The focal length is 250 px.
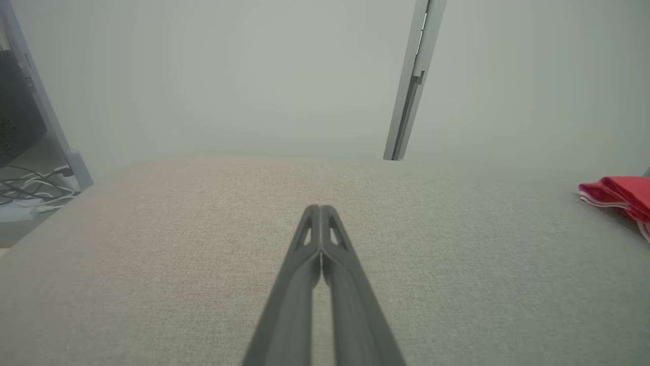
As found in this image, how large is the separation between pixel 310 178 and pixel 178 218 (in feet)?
0.62

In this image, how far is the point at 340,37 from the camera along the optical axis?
1.999 feet

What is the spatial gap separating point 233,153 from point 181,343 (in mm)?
643

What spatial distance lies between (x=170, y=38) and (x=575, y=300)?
86.2 cm

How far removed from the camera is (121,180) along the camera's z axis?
0.38 metres

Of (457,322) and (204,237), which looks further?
(204,237)

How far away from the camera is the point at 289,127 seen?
0.72 metres

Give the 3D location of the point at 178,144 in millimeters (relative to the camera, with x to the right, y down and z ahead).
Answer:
(-435, -153, 726)

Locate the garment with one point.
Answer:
[619,195]

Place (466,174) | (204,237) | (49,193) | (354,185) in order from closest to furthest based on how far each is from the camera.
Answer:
(204,237) < (354,185) < (466,174) < (49,193)

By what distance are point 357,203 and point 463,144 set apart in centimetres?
62.7

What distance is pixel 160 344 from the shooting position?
17.9cm

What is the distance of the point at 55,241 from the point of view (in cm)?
25.9

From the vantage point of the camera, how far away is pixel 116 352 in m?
0.17

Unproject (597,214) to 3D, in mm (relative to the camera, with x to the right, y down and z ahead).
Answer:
(422, 29, 367)

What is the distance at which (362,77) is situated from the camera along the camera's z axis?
2.175 feet

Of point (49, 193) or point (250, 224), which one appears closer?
point (250, 224)

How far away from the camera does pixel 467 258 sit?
10.42 inches
